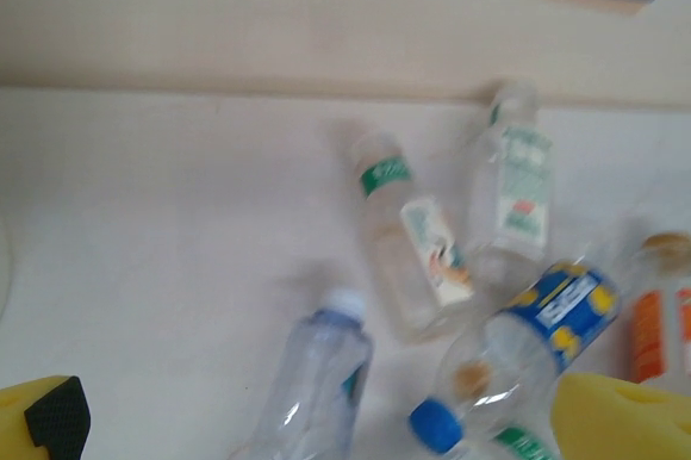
tcp to the green label at [525, 446] along the approach axis, how far
Give it in millimetres. A rough figure will do. Number only.
Answer: 127
What is the distance that the fingertips are from the white ribbed cap at [342, 299], in millimetres? A rough figure will do. Number only.
Answer: 214
Side offset from my fingertips to the green label at [525, 446], in millimetres? A rough figure will do.
Answer: 128 right
